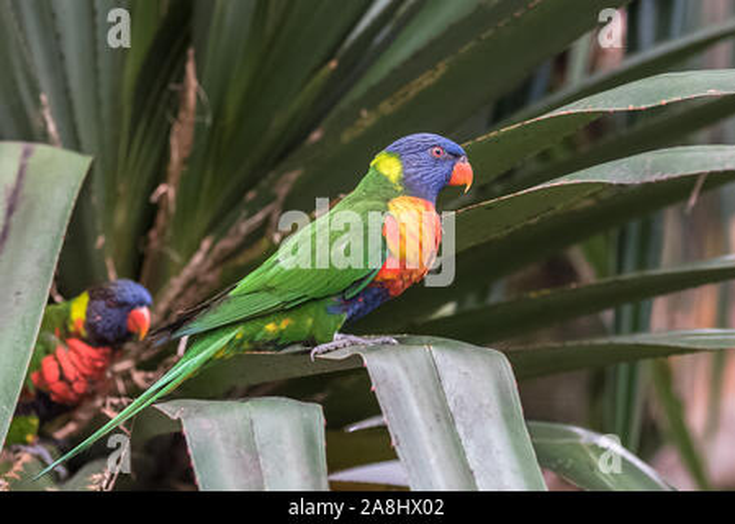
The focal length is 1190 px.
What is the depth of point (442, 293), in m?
0.769
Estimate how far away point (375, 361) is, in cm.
50.9
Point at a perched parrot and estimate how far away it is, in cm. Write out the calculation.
Position in the image: (329, 284)
Endpoints: (41, 474), (467, 162)
Size in the image = √((467 − 41)² + (474 − 162)²) = 528 px
True size ≈ 26.5 cm
Distance from the camera = focal length × true size / size in the image = 1190 × 26.5 / 528 = 59.7 cm
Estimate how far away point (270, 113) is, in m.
0.791
